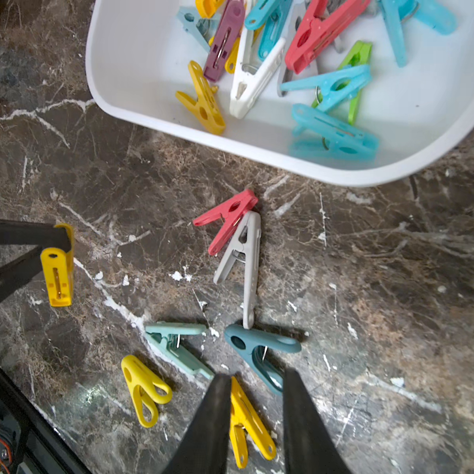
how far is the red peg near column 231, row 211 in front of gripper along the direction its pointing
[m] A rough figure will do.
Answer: About 0.13 m, forward only.
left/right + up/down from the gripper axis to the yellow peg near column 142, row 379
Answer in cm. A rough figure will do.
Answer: You'd move 10 cm left and 12 cm down.
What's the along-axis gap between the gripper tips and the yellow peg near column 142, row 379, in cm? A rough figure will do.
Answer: 9 cm more.
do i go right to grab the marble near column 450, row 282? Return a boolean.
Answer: True
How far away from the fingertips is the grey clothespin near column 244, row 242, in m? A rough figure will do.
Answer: Looks like 0.11 m.
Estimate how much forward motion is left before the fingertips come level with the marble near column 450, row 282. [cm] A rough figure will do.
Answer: About 6 cm, forward only.
